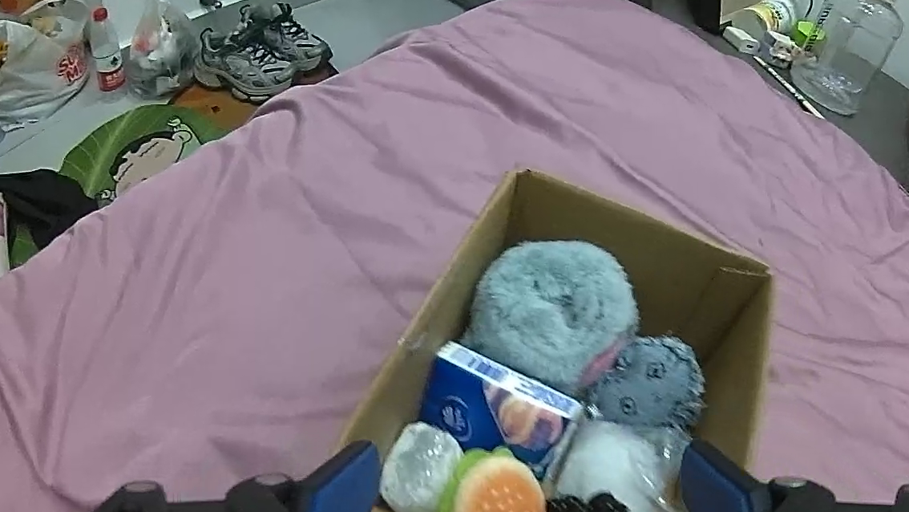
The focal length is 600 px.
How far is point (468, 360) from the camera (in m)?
0.273
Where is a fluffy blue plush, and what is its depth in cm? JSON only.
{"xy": [554, 306], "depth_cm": 29.0}
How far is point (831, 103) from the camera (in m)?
0.711
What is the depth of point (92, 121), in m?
0.914
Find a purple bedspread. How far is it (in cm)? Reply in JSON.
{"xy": [198, 339], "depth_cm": 30.2}
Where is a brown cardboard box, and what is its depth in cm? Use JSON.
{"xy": [700, 292], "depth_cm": 31.8}
